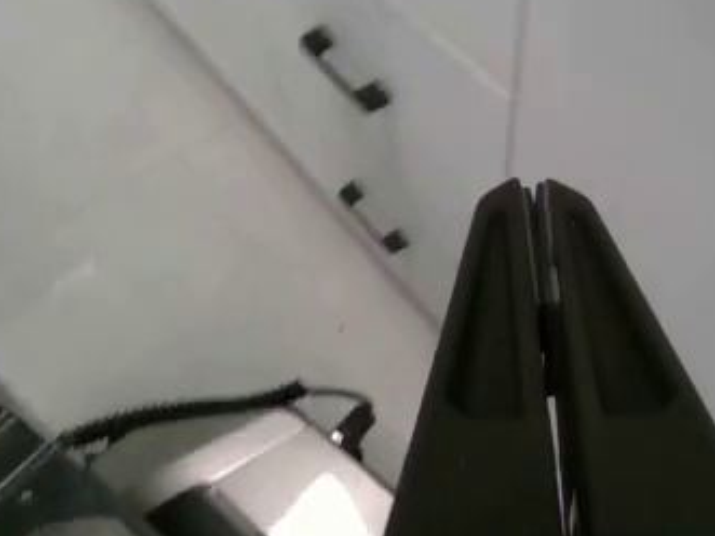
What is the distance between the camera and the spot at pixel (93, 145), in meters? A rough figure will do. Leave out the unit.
1.11
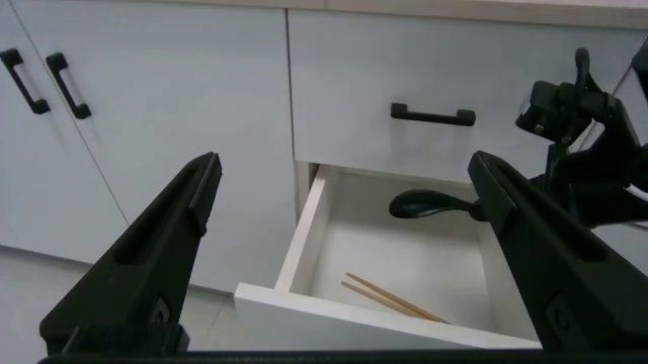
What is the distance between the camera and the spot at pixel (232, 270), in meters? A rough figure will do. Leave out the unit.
0.73
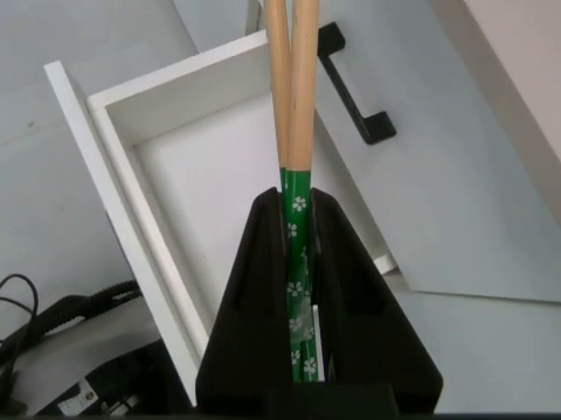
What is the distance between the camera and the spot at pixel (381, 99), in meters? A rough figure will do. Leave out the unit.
0.28
